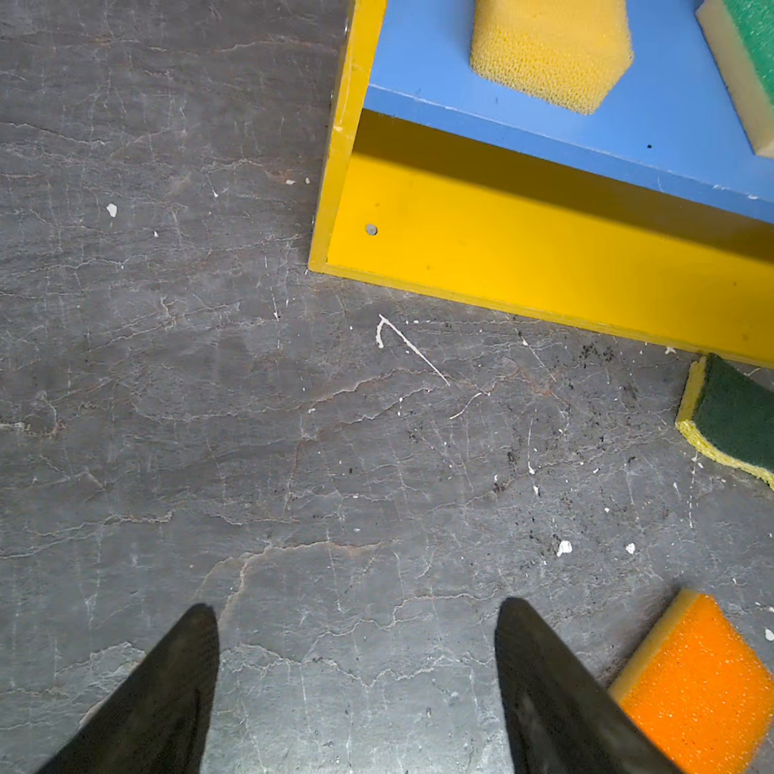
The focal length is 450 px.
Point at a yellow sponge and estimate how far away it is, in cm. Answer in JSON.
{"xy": [553, 48], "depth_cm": 20.5}
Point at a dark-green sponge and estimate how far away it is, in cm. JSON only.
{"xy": [739, 422], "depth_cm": 34.1}
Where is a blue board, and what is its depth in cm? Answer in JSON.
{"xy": [663, 137], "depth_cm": 23.7}
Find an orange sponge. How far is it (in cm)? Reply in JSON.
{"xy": [699, 693], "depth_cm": 26.5}
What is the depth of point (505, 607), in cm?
9.3
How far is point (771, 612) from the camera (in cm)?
31.7
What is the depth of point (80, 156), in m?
0.323
